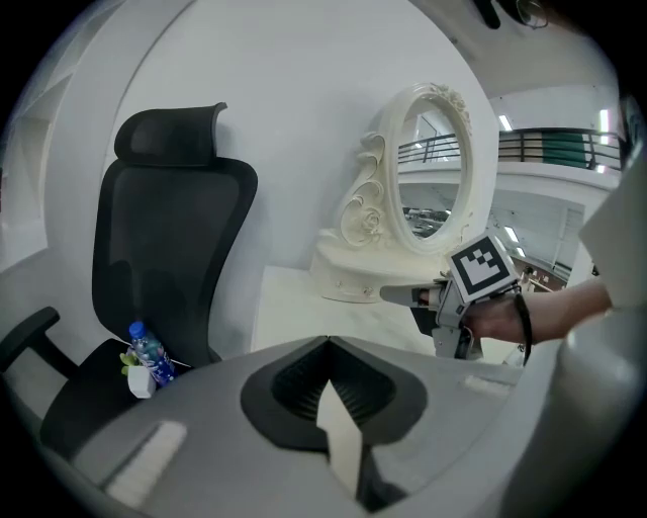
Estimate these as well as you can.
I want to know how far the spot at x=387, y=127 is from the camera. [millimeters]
314 mm
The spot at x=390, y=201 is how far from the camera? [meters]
0.390 m
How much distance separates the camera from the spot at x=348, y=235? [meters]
0.397 m
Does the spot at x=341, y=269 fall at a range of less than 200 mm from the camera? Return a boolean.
false
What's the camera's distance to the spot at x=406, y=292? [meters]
0.204 m
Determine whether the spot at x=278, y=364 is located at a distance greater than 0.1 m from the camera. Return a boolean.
false
